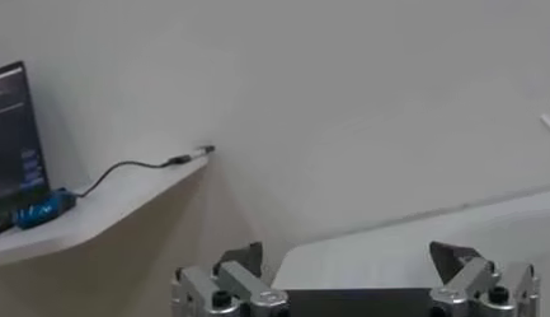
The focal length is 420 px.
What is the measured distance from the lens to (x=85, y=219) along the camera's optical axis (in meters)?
0.539

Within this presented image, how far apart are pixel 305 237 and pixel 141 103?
1.294 feet

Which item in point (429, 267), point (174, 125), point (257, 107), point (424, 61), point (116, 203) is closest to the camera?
point (429, 267)

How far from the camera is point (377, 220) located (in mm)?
739

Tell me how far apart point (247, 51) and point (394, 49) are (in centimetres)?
25.2

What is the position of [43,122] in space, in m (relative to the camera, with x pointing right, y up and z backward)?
(-0.453, 0.071, -0.879)

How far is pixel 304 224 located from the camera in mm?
781

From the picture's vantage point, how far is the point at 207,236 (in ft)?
2.762

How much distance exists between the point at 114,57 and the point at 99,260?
0.421 meters

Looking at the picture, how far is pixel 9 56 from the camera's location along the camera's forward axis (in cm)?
86.3

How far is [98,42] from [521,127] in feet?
2.494

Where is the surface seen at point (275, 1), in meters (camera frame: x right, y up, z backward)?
(0.001, 0.261, -0.696)

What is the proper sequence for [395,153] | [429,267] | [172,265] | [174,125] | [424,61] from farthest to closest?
1. [172,265]
2. [174,125]
3. [395,153]
4. [424,61]
5. [429,267]

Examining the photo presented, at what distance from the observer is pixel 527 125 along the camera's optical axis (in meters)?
0.630

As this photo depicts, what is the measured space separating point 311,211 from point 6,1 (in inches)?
27.22

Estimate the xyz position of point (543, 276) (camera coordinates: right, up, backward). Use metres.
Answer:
(0.312, -0.138, -0.453)

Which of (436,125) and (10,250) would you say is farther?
(436,125)

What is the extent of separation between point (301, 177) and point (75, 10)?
51.3cm

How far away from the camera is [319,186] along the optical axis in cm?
75.5

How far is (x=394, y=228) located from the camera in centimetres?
70.8

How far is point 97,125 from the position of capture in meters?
0.848

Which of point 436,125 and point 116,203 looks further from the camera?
point 436,125
